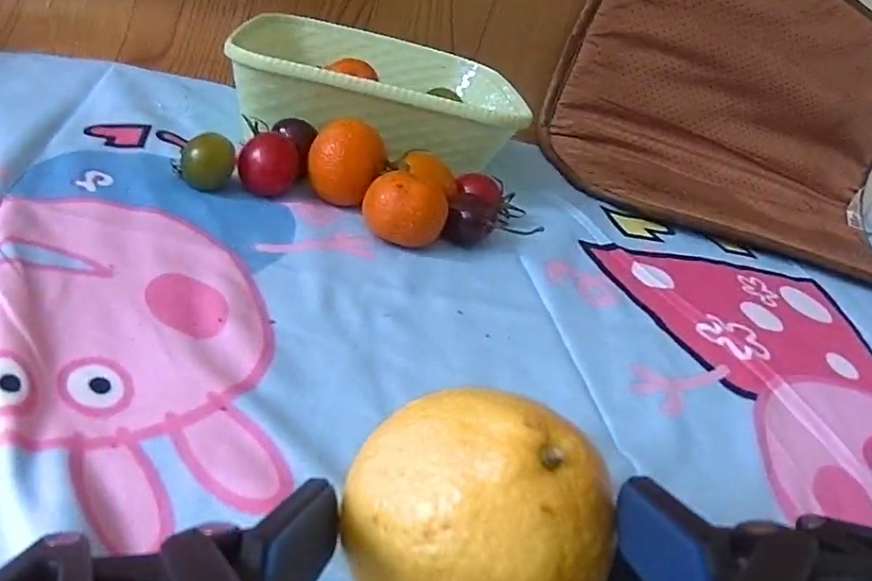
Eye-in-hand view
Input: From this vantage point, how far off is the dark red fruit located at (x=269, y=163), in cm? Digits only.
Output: 30.2
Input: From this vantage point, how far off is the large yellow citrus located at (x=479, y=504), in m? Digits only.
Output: 0.133
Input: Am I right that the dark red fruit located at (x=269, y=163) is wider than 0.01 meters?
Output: yep
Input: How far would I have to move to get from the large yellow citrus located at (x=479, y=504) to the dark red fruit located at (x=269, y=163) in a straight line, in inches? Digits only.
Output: 8.8
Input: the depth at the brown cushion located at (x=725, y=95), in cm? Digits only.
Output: 57.0
